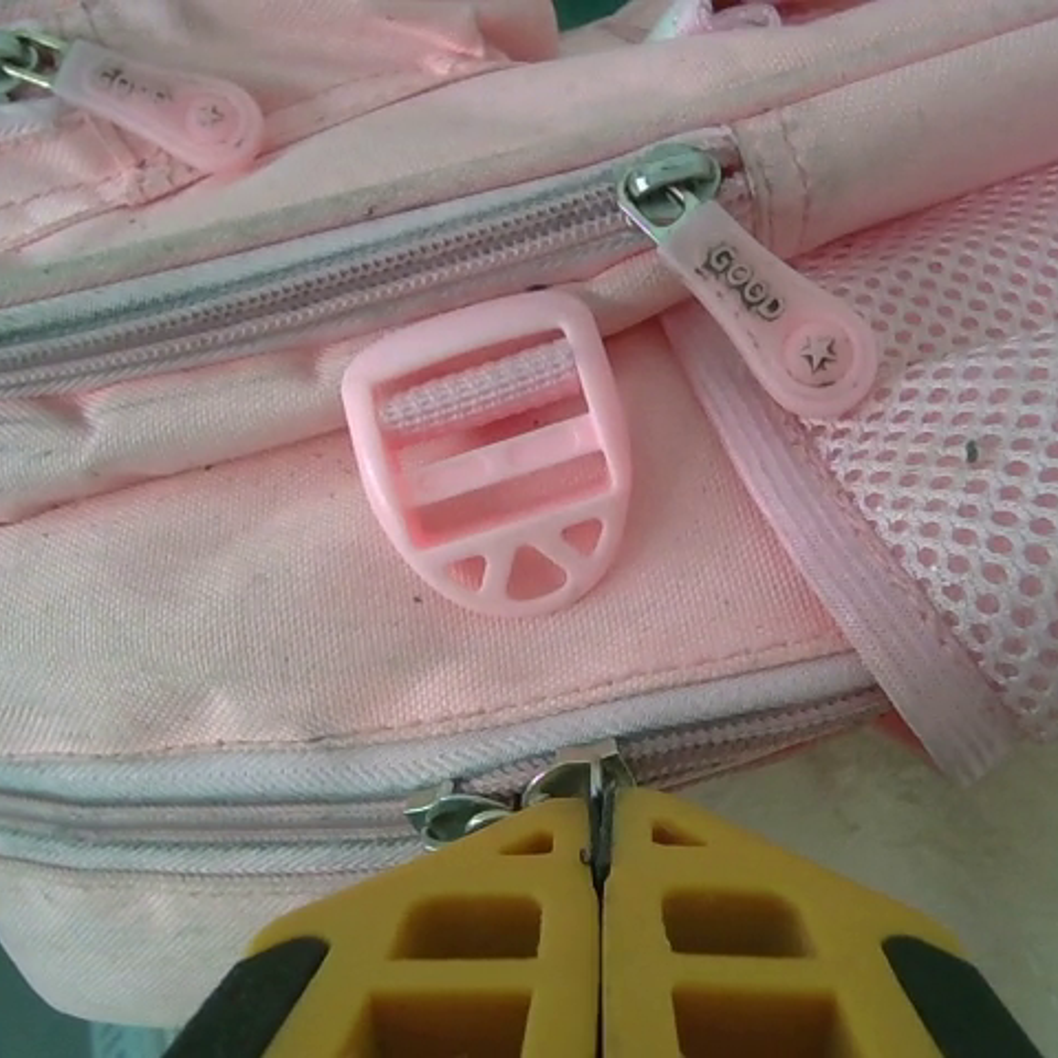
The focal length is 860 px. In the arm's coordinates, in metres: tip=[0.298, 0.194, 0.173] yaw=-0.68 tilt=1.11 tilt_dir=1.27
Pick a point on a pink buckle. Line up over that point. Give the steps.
Pink buckle: at (492, 472)
Spot straight below the gripper: (1014, 941)
Error right in the image ~ -0.010 m
Error up in the image ~ 0.047 m
Image right, in the arm's axes = (cos(yaw), sin(yaw)) = (cos(-0.68), sin(-0.68)) = (0.778, -0.629)
Image up, in the arm's axes = (-sin(yaw), cos(yaw)) = (0.629, 0.778)
Move = error right * image right + error up * image up = -0.010 * (0.778, -0.629) + 0.047 * (0.629, 0.778) = (0.022, 0.043) m
New position = tip + move = (0.298, 0.194) + (0.022, 0.043) = (0.320, 0.237) m
Distance to move = sqrt(0.022**2 + 0.043**2) = 0.048 m
Already lined up (within 0.02 m)? 0.048 >= 0.02, so no
